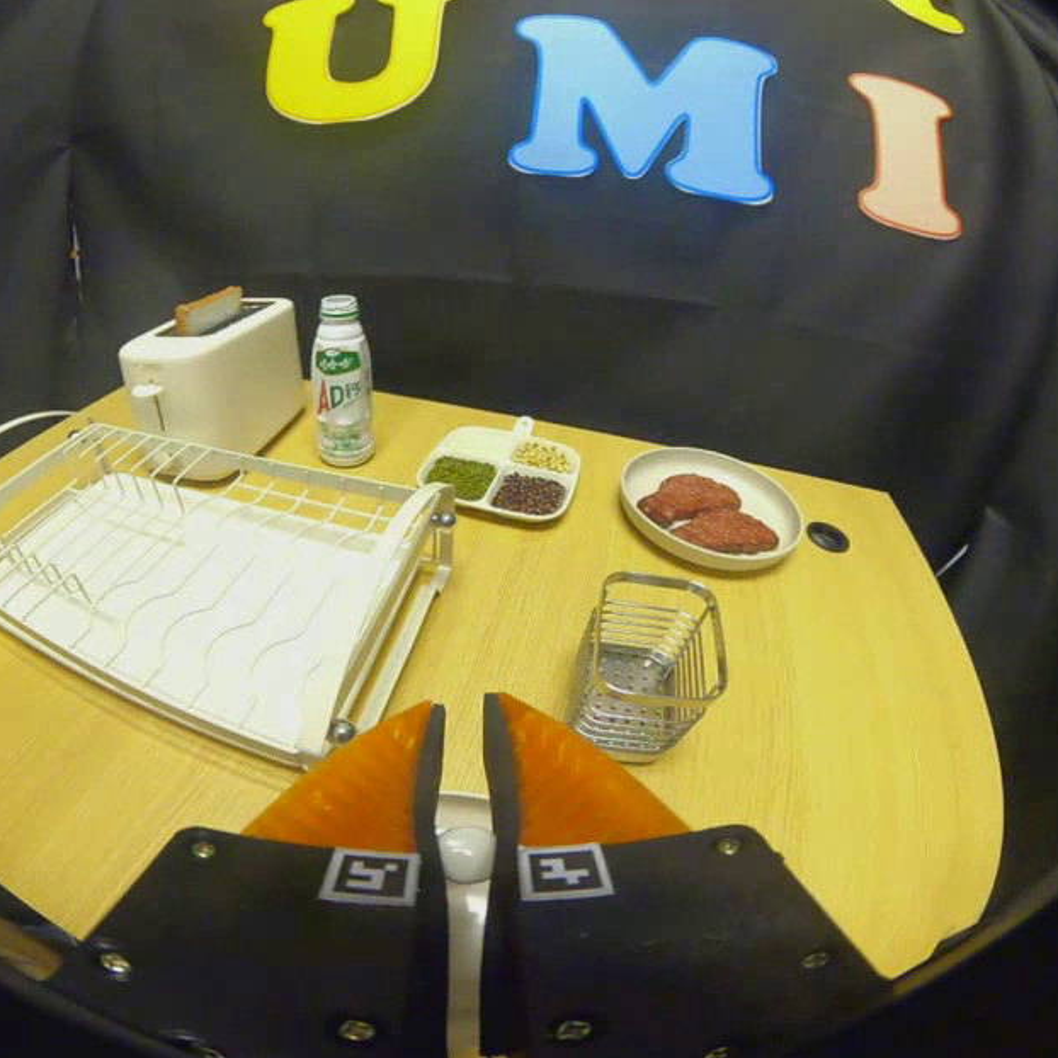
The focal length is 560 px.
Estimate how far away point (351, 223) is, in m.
0.67
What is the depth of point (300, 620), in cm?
36.9
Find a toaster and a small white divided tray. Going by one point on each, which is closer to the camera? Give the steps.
Toaster: pixel (220, 380), depth ≈ 47.5 cm
Small white divided tray: pixel (477, 443), depth ≈ 61.4 cm
Compare the depths: 47.5 < 61.4
Answer: toaster
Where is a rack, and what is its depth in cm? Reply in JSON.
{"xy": [227, 592], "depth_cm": 38.9}
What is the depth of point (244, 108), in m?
0.57
